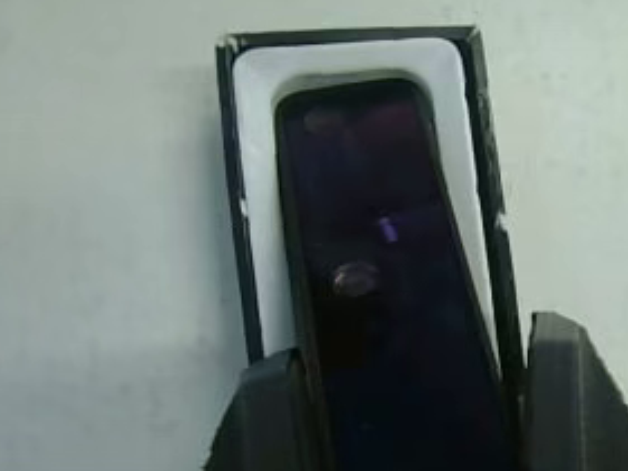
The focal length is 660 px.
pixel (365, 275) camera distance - 11.1 centimeters.
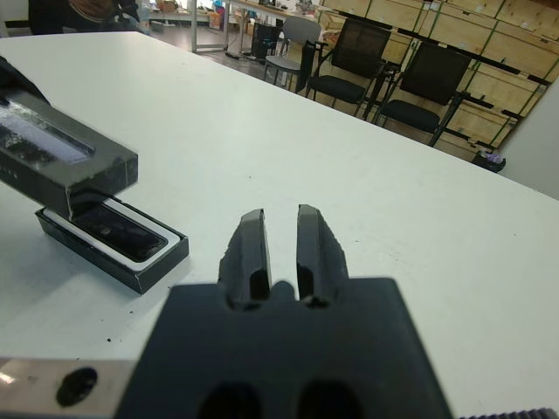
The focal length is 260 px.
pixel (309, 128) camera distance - 49.1 centimeters.
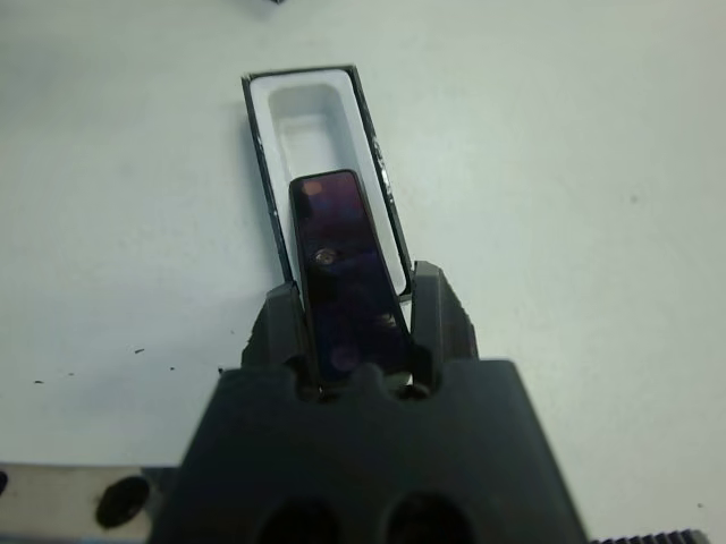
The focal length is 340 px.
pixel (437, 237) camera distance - 15.9 centimeters.
